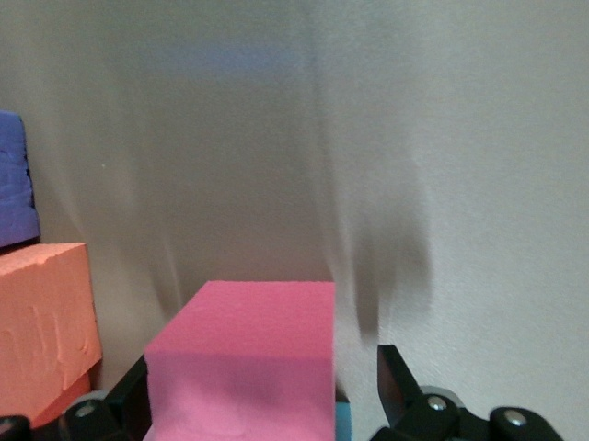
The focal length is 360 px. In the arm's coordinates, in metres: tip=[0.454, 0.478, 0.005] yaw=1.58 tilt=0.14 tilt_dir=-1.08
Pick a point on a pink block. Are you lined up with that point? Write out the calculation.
Pink block: pixel (240, 367)
Where the gripper would land: (273, 351)
Error right in the image ~ 0.000 m
Error up in the image ~ 0.024 m (as if seen from straight overhead; perspective puts the point's pixel below the landing spot)
Image right, in the arm's axes = (cos(yaw), sin(yaw)) = (cos(1.58), sin(1.58)) = (-0.009, 1.000)
Image up, in the arm's axes = (-sin(yaw), cos(yaw)) = (-1.000, -0.009)
Move = error right * image right + error up * image up = 0.000 * (-0.009, 1.000) + 0.024 * (-1.000, -0.009) = (-0.024, 0.000) m
Goal = tip + move = (0.454, 0.478) + (-0.024, 0.000) = (0.430, 0.478) m
Distance to move = sqrt((-0.024)**2 + 0.000**2) = 0.024 m
Lined up (within 0.02 m)? 0.024 >= 0.02, so no
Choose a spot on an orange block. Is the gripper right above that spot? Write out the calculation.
Orange block: pixel (50, 344)
Where the gripper would land: (273, 351)
Error right in the image ~ -0.092 m
Error up in the image ~ 0.011 m
Image right, in the arm's axes = (cos(yaw), sin(yaw)) = (cos(1.58), sin(1.58)) = (-0.009, 1.000)
Image up, in the arm's axes = (-sin(yaw), cos(yaw)) = (-1.000, -0.009)
Move = error right * image right + error up * image up = -0.092 * (-0.009, 1.000) + 0.011 * (-1.000, -0.009) = (-0.010, -0.092) m
Goal = tip + move = (0.454, 0.478) + (-0.010, -0.092) = (0.444, 0.386) m
Distance to move = sqrt((-0.010)**2 + (-0.092)**2) = 0.093 m
Lined up (within 0.02 m)? 0.093 >= 0.02, so no
